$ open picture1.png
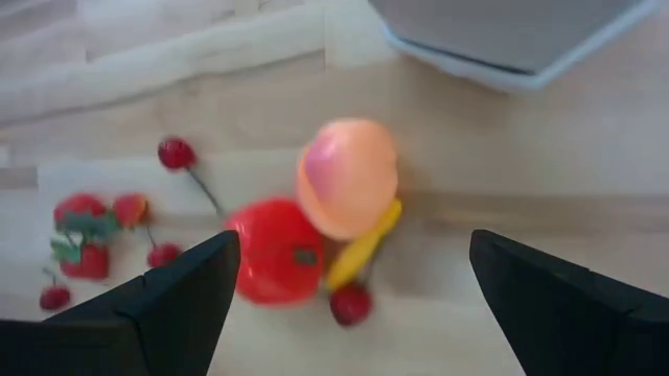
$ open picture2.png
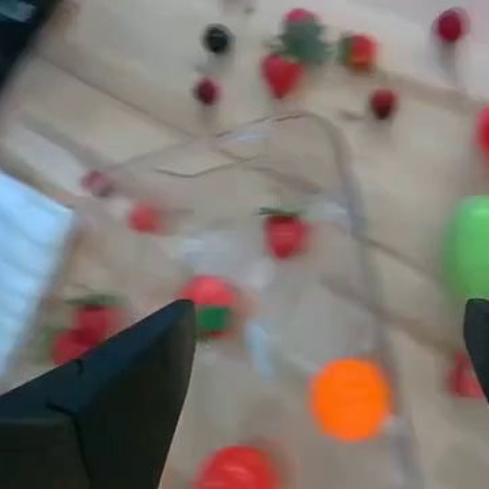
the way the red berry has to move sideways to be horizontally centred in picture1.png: right.
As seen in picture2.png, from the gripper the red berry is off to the right.
